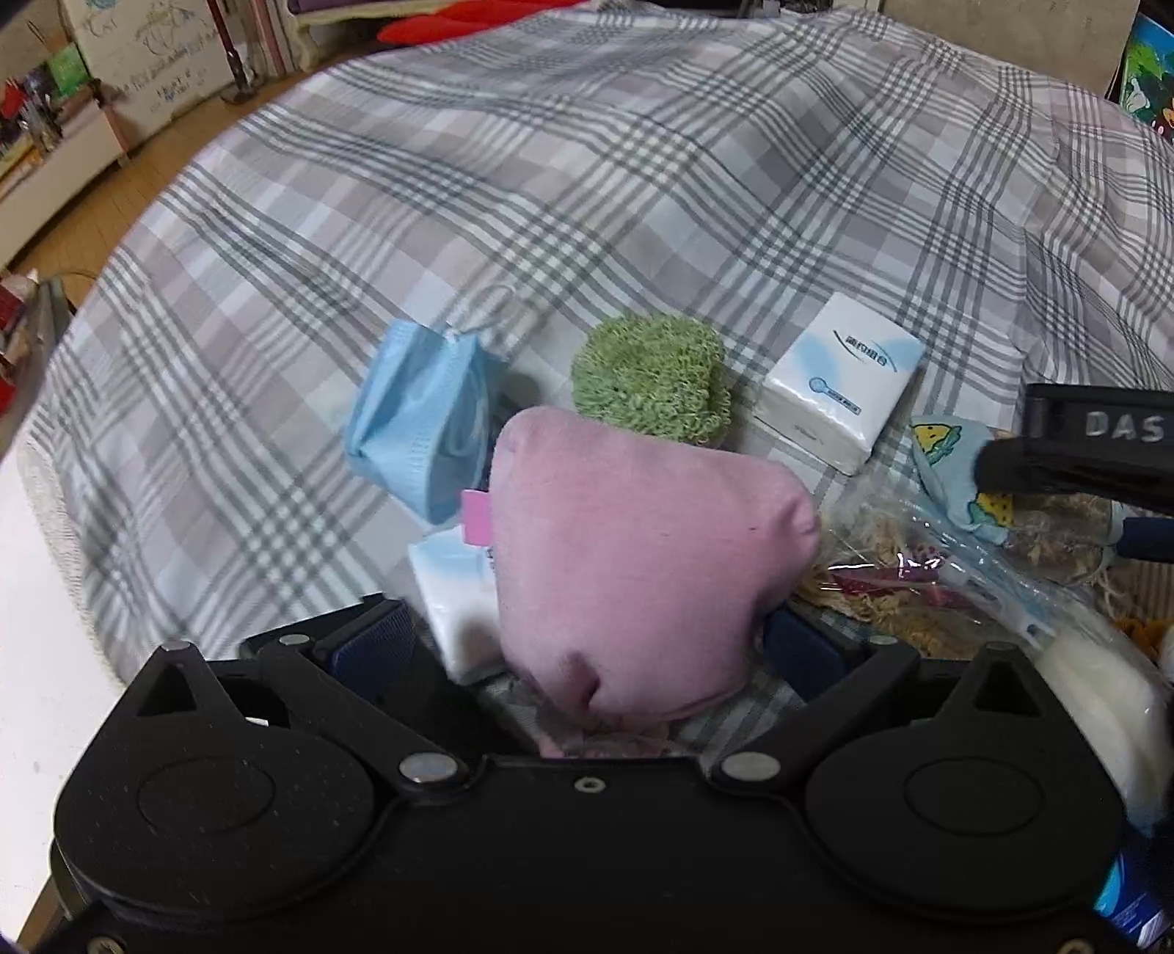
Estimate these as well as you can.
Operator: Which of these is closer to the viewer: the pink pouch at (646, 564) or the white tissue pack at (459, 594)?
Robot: Should be the pink pouch.
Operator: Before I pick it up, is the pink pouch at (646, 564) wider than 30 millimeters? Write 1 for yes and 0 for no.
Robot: 1
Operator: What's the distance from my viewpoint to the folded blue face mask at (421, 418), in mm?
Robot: Roughly 185 millimeters from the viewpoint.
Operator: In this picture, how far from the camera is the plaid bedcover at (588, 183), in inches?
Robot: Roughly 10.6 inches from the viewpoint.
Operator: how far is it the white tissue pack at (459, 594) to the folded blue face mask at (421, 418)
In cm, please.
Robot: I'd say 6.2 centimeters.
